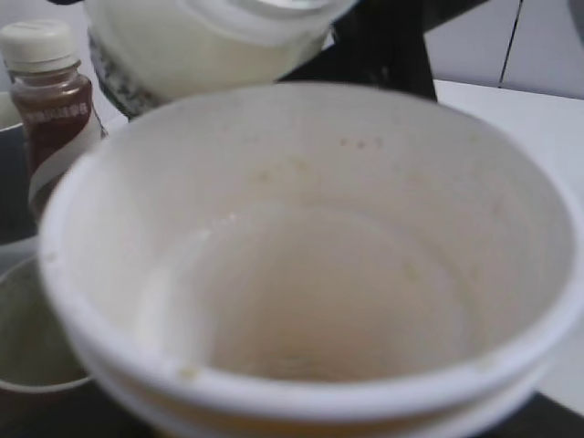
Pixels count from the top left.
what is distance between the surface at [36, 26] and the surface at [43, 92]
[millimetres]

I get 32 mm.

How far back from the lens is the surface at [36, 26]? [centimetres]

I'd say 22.2 cm.

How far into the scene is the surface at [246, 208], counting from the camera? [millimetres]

Depth: 106 mm.

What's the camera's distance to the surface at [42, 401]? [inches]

The surface at [42, 401] sits about 5.6 in away.

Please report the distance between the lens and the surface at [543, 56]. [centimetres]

Depth: 55.0 cm.

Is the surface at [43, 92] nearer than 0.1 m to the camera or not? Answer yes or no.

no

